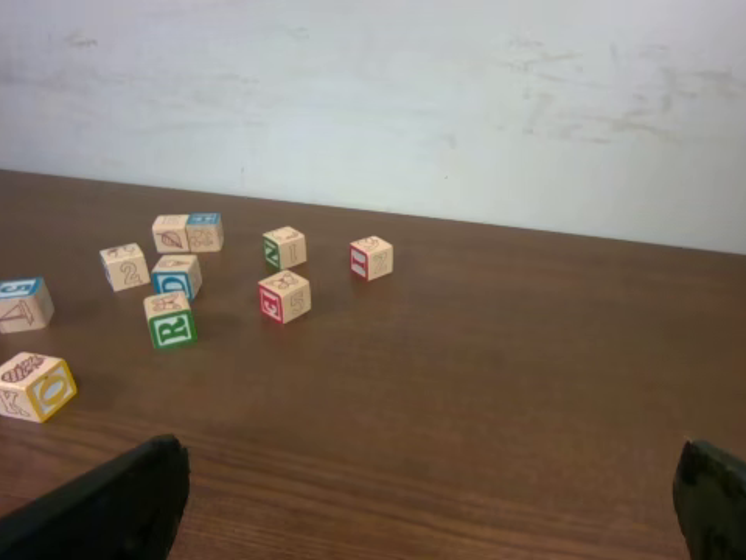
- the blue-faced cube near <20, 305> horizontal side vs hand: left
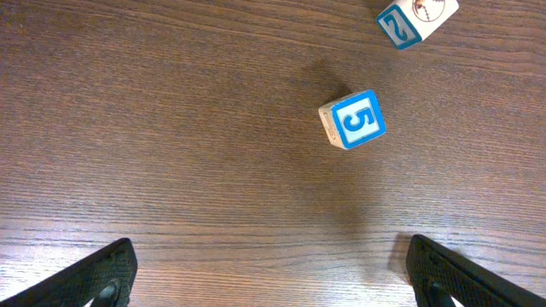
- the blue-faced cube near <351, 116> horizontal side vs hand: right
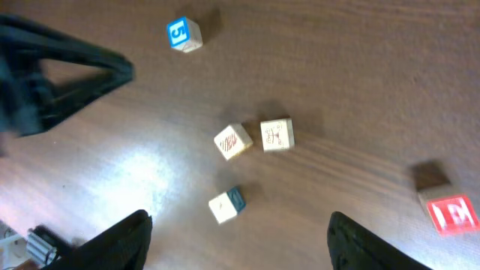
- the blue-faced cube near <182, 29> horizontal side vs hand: left
